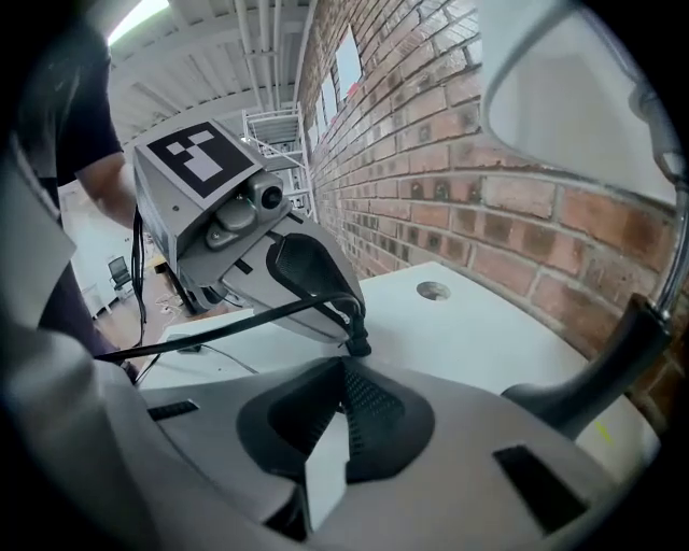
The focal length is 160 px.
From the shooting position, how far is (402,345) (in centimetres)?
17.0

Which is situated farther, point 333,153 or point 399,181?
point 333,153

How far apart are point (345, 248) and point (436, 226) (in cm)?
73.0

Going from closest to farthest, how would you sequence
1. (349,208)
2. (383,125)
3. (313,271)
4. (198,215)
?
(198,215) → (313,271) → (383,125) → (349,208)

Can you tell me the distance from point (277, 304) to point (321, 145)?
1265 mm

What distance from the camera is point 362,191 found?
0.601m

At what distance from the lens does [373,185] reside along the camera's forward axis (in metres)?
0.516

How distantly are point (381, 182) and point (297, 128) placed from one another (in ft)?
6.503

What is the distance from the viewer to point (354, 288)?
14.3 centimetres

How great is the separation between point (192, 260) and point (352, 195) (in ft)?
2.350

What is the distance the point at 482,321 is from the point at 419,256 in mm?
244

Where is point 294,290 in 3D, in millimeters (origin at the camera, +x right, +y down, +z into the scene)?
(-37, 13, 119)

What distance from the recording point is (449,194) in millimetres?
261

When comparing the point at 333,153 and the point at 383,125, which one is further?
the point at 333,153

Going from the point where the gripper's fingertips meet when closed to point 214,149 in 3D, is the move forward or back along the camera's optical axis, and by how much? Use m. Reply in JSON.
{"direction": "back", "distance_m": 0.018}

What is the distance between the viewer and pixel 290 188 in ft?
6.277

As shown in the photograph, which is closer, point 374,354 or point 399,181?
point 374,354

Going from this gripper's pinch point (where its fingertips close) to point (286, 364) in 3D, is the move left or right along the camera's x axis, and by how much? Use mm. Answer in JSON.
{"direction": "left", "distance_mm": 57}

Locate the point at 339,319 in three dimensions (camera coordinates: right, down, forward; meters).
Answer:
(-0.003, 0.037, 0.127)

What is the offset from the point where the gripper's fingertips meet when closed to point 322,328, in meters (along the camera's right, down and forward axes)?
(-0.009, -0.011, 0.012)

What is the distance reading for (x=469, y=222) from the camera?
238 millimetres

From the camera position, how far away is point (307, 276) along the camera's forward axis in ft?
0.512

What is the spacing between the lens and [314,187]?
1.537 meters

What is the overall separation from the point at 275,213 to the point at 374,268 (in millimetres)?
580

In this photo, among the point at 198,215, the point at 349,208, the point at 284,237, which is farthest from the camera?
the point at 349,208

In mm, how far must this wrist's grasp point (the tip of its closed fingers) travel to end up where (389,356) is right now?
86

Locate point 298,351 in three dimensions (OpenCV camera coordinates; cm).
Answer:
(-5.3, 9.3, 18.0)
